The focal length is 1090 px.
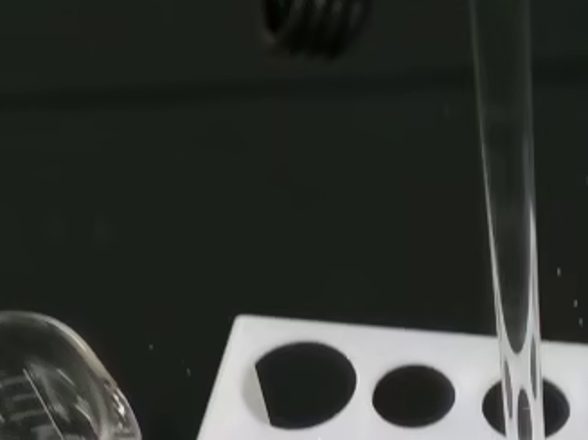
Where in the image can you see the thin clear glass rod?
(507,228)

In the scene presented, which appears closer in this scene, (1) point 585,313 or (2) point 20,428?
(2) point 20,428

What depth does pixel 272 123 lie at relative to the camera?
49.5cm

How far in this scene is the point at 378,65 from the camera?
512 mm

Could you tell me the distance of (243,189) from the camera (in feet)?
1.535

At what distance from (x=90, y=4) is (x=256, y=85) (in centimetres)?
11.7

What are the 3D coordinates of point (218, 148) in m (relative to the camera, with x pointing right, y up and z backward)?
(-0.033, 0.032, -0.488)

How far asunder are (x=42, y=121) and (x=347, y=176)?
0.499ft

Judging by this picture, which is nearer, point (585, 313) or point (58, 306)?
point (585, 313)

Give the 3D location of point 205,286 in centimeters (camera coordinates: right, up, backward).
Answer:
(-3.5, -2.6, -43.4)

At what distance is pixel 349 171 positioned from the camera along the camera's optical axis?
46.7cm

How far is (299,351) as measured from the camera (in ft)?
0.994

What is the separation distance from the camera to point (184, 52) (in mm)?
538

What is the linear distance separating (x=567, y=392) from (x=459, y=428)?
0.029 metres

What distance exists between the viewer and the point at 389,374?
0.946ft

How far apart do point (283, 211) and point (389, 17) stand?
13.3cm

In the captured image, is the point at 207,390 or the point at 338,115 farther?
the point at 338,115

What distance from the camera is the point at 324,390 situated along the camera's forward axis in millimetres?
393
